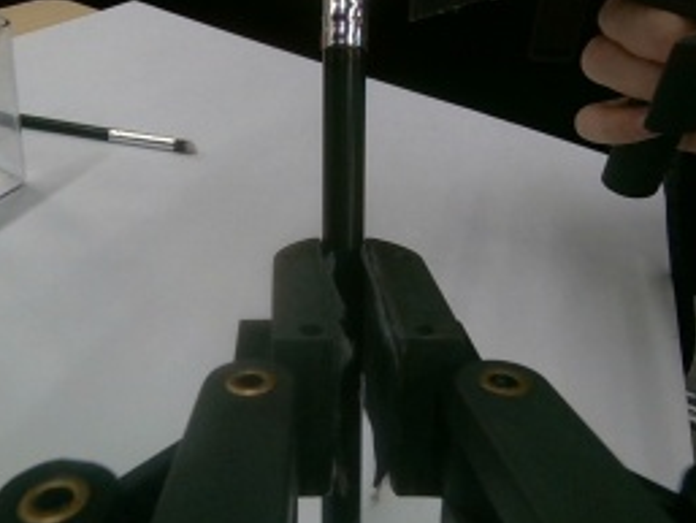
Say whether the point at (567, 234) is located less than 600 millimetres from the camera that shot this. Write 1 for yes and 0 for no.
1
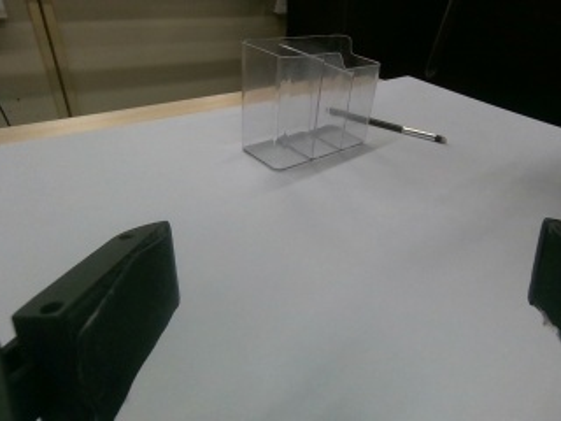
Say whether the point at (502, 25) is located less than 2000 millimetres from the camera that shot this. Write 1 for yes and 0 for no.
1
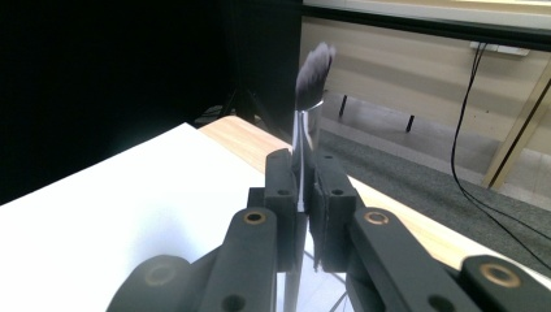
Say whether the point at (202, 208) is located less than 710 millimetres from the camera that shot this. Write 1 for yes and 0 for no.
1
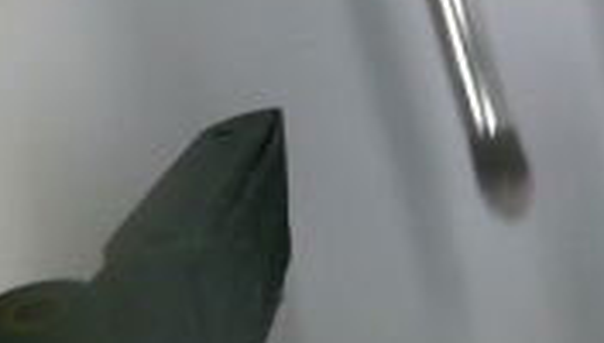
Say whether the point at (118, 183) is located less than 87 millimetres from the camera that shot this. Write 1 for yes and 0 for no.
0
